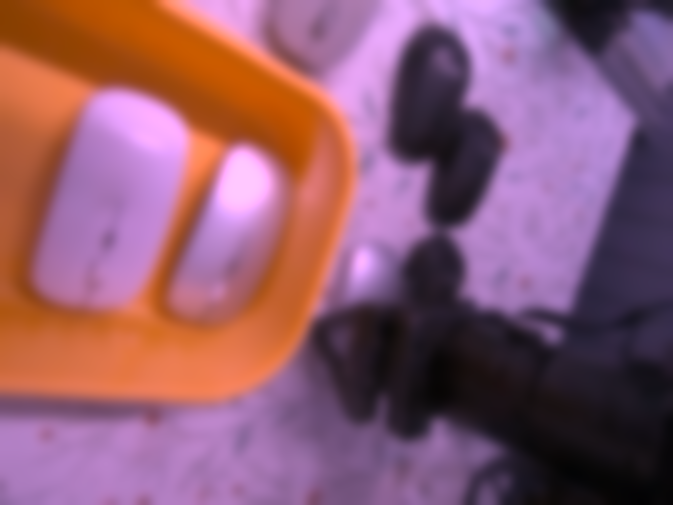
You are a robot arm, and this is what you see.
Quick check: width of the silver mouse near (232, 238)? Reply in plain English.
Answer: The real-world width of the silver mouse near (232, 238) is close to 5.5 centimetres.
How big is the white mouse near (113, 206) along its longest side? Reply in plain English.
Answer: The object referred to as the white mouse near (113, 206) is roughly 11.0 centimetres long.
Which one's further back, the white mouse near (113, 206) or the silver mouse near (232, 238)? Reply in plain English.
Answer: Between the silver mouse near (232, 238) and the white mouse near (113, 206), the one that lies farther from the camera is the silver mouse.
